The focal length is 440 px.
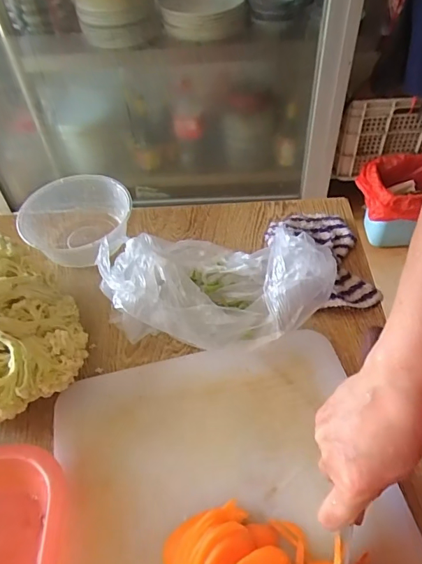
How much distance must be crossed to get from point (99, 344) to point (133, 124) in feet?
3.189

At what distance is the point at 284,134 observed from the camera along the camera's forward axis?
4.562 feet

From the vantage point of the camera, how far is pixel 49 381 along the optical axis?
0.411m

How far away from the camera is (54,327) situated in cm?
44.6

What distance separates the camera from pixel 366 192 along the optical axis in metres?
1.331

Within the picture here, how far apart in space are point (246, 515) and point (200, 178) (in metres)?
1.253

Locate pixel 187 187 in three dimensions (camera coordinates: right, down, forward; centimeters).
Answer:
(-8.0, -32.3, 151.7)

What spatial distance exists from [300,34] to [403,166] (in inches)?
20.15

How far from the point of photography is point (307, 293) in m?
0.452

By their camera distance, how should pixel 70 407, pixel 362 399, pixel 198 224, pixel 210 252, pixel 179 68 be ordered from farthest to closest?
pixel 179 68 → pixel 198 224 → pixel 210 252 → pixel 70 407 → pixel 362 399

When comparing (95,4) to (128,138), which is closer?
(95,4)

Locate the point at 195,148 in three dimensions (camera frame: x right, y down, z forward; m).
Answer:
(-0.048, -0.427, 1.424)

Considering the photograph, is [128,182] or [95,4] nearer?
[95,4]

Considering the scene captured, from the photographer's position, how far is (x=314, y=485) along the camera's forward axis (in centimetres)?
38.9

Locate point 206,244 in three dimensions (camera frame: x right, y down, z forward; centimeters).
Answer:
(-0.6, -4.7, 55.7)

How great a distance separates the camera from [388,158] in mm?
1342

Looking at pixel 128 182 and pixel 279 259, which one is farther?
pixel 128 182

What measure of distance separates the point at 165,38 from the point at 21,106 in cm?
51.4

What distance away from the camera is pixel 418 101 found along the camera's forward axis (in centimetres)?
120.9

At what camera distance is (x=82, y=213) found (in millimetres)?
636

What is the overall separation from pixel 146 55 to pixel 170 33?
8.3 centimetres

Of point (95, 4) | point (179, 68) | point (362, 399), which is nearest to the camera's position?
point (362, 399)

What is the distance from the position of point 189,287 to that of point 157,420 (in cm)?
13.4
